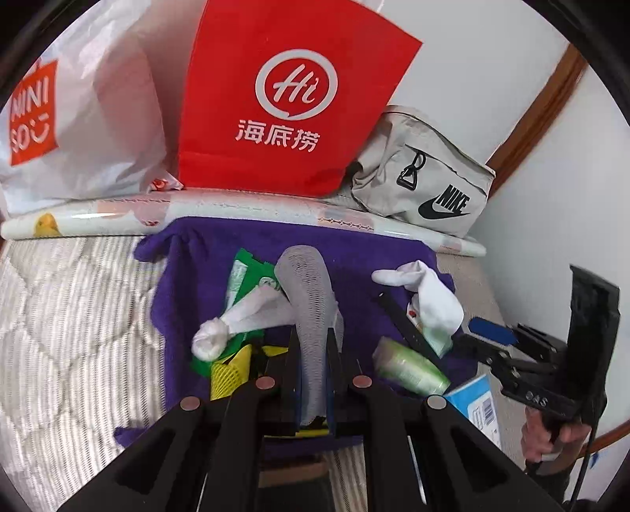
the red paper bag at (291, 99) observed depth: 203 millimeters.
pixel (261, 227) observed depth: 236 millimeters.
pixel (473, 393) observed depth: 191 millimeters.
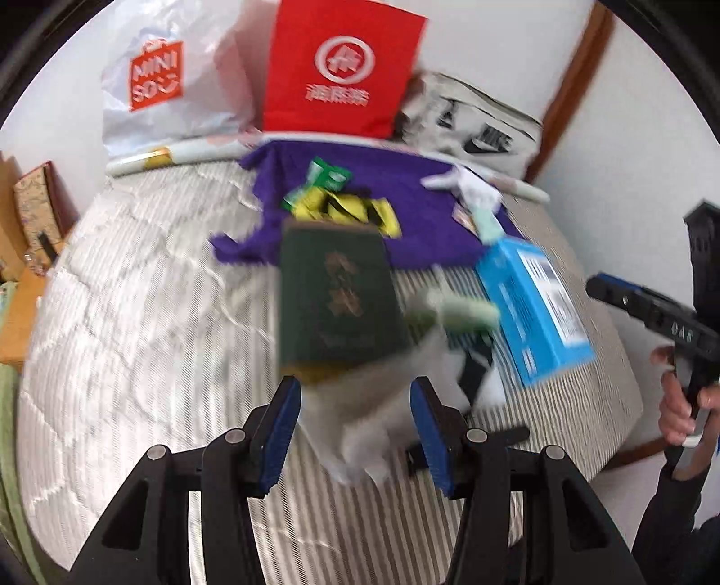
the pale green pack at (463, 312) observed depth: 207 millimeters.
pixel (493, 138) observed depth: 412 millimeters.
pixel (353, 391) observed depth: 150 millimeters.
